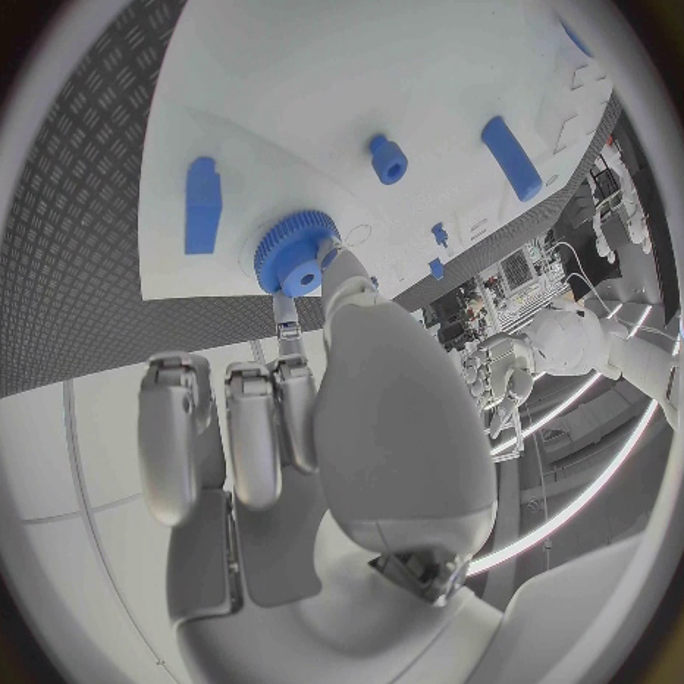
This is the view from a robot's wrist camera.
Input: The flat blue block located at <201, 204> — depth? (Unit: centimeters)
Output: 4.8 centimeters
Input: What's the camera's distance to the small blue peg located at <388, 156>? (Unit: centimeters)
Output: 6.2 centimeters
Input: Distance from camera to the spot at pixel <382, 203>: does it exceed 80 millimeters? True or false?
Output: True
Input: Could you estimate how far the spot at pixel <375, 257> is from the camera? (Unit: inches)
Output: 7.9 inches
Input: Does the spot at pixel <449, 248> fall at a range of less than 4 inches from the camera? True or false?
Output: False
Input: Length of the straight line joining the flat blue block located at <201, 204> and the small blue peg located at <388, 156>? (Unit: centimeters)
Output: 6.7 centimeters
